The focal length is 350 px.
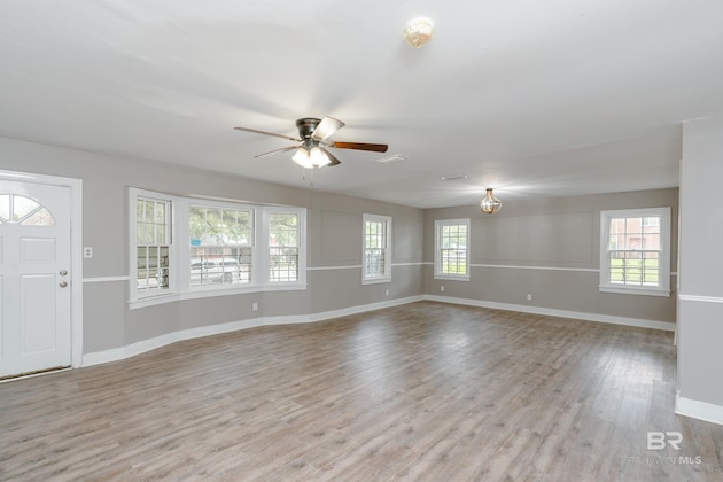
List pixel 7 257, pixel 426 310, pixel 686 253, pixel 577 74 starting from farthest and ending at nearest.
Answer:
1. pixel 426 310
2. pixel 7 257
3. pixel 686 253
4. pixel 577 74

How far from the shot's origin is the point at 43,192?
12.2 ft

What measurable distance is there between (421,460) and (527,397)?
1.49 metres

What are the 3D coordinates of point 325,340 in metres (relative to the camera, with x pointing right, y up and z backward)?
(-0.53, -1.45, -5.12)

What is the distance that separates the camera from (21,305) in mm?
3630

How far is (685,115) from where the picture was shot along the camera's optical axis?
2.74 m

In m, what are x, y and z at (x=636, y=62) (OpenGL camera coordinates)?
(1.57, 1.02, -1.99)

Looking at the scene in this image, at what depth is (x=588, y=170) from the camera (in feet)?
15.0

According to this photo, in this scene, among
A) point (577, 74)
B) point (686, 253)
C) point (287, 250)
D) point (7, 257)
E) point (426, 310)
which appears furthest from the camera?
point (426, 310)

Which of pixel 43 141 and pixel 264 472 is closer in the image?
pixel 264 472

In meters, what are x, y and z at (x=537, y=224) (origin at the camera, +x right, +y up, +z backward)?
(3.70, 0.35, -7.35)

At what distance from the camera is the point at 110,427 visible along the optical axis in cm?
267

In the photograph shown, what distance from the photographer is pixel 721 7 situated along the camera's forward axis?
1.54 m

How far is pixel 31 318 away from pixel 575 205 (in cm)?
843

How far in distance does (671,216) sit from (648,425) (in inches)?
186

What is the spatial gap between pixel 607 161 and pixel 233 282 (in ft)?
18.2

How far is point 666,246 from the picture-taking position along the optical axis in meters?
5.96

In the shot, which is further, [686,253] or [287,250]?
[287,250]

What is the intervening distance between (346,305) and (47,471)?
17.0 feet

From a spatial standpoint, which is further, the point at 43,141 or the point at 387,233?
the point at 387,233

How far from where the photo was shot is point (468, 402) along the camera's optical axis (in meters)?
3.15

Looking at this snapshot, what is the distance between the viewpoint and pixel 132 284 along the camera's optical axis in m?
4.37

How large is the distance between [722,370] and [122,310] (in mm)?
5984
